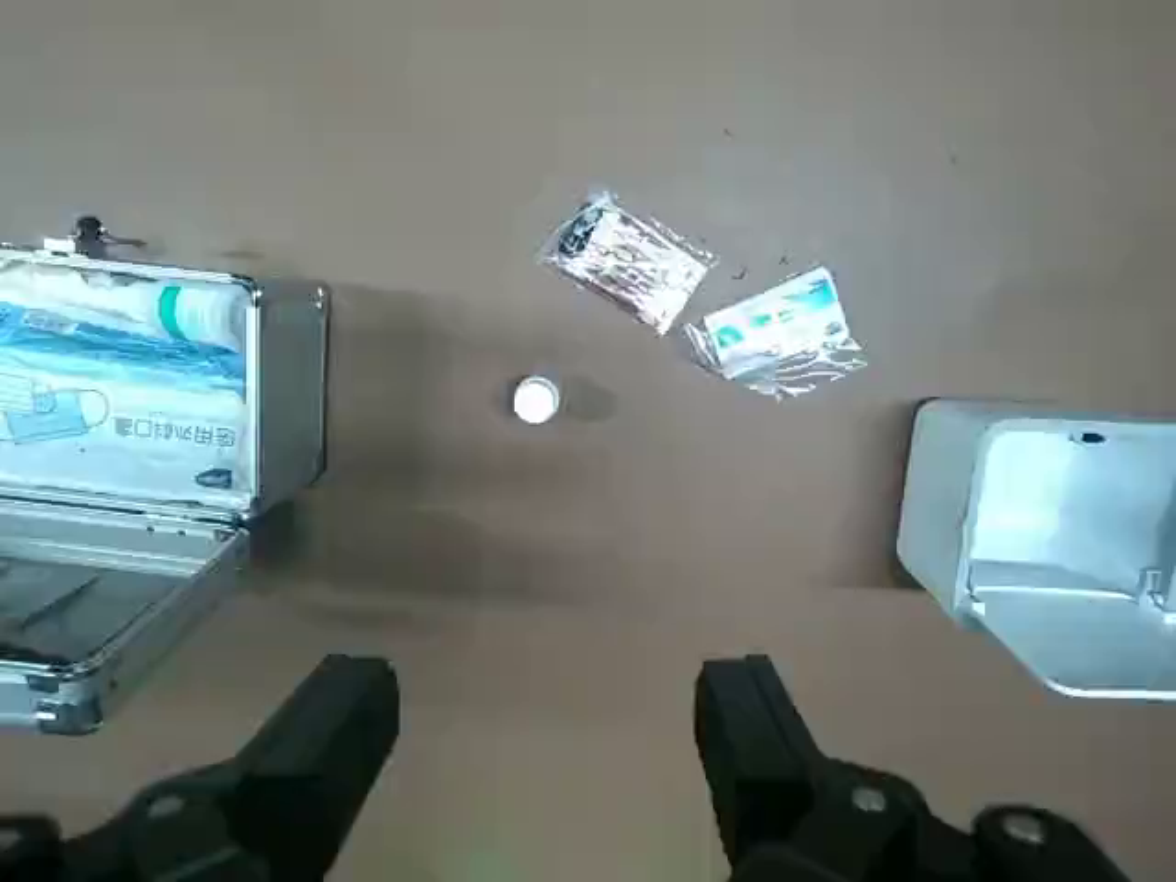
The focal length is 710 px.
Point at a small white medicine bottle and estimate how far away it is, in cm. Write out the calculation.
Position in the image: (535, 397)
Opposite edges: (536, 375), (536, 423)
Size in the image = 423 - 375 = 48 px
Physical size ≈ 3.4 cm
Depth = focal length * physical size / size in the image = 710 * 3.4 / 48 = 50.3 cm
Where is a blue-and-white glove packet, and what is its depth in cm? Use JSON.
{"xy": [772, 331], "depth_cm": 55.0}
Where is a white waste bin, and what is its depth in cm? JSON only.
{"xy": [1048, 550], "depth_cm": 57.0}
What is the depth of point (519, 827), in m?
0.65
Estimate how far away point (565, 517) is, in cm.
58.8
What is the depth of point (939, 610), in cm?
59.5
